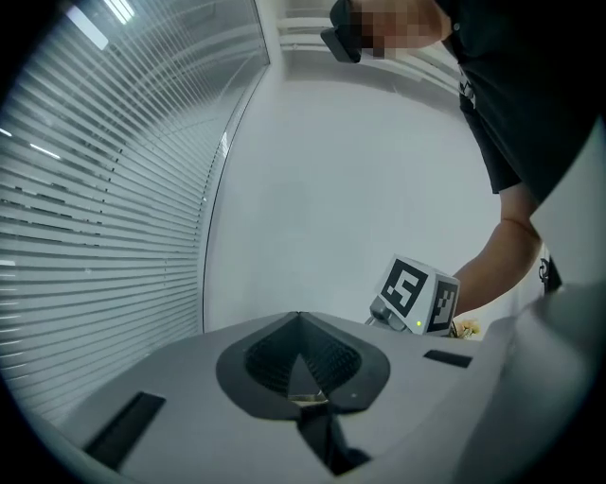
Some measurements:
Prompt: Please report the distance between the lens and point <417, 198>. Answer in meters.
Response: 0.516 meters.

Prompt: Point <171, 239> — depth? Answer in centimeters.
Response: 35.6 centimeters.

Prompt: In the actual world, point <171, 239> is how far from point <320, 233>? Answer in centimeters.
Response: 53.7 centimeters.

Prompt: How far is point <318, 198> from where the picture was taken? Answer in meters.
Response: 0.595 meters.

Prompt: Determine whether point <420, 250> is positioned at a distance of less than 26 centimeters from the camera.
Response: No.

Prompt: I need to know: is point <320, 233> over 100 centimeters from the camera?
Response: No.

